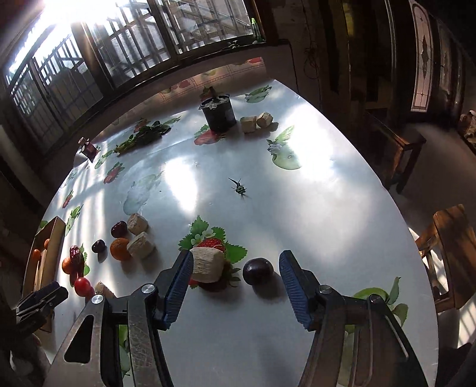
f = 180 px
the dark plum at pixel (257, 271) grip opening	2.7 centimeters
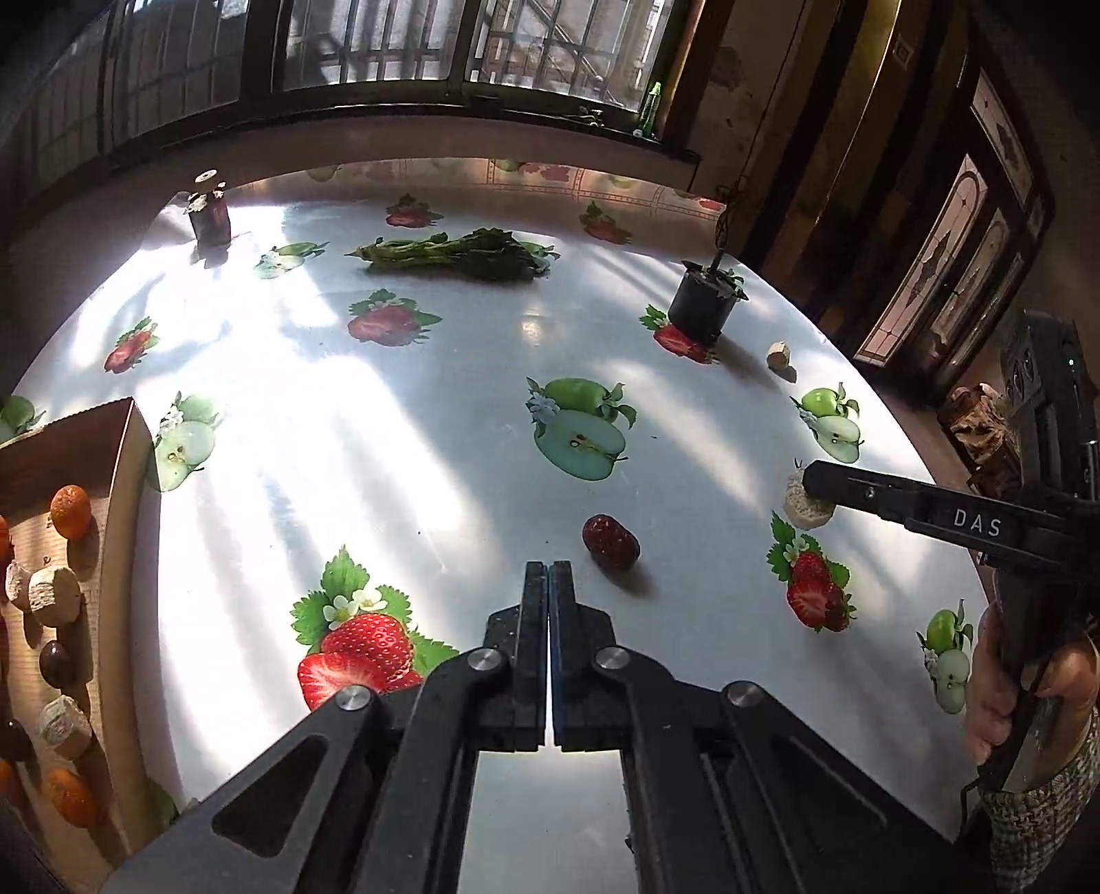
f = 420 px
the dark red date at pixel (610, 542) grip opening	2.3 centimeters
